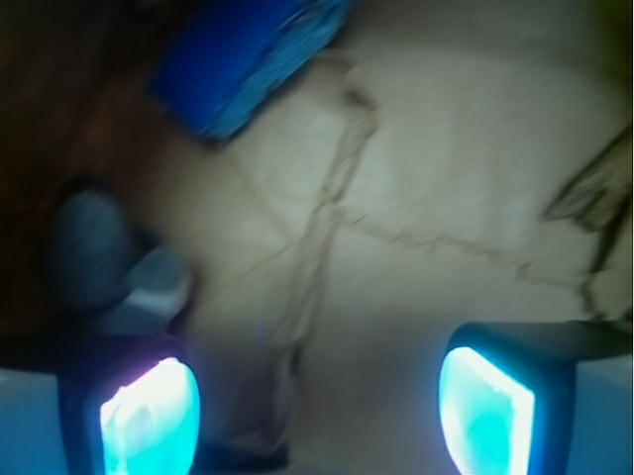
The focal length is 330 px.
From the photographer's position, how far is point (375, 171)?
0.13m

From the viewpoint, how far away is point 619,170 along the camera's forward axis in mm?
109

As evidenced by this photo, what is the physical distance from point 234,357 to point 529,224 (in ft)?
0.44

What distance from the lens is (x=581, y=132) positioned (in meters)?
0.12

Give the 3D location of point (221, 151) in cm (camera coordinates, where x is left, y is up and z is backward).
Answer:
(3.4, 3.9, -13.9)

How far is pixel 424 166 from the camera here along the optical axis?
0.432 feet

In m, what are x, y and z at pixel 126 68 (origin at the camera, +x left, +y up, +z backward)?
(0.078, 0.077, -0.138)

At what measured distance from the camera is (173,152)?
14.0 cm

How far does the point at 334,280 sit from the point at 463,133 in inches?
3.15

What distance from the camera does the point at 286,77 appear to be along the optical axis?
12.5 centimetres

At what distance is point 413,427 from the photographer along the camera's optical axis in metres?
0.13

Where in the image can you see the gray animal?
[90,248]

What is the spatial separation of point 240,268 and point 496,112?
124mm

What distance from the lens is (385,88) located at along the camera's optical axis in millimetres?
133

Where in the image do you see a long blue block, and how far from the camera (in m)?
[249, 54], 0.106 m
